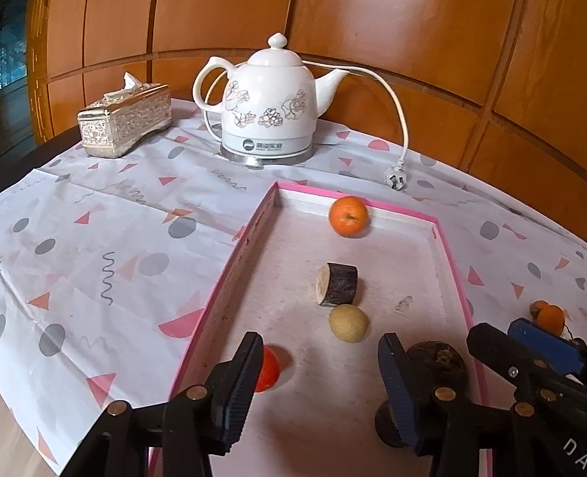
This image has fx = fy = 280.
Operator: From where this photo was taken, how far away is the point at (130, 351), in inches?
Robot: roughly 6.5in
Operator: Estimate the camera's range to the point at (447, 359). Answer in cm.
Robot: roughly 15.0cm
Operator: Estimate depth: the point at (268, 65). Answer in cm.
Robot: roughly 33.9cm
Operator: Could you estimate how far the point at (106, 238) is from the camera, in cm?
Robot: roughly 25.5cm
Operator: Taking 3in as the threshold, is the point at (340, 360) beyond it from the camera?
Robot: yes
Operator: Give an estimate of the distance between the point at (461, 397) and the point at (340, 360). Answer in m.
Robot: roughly 0.122m
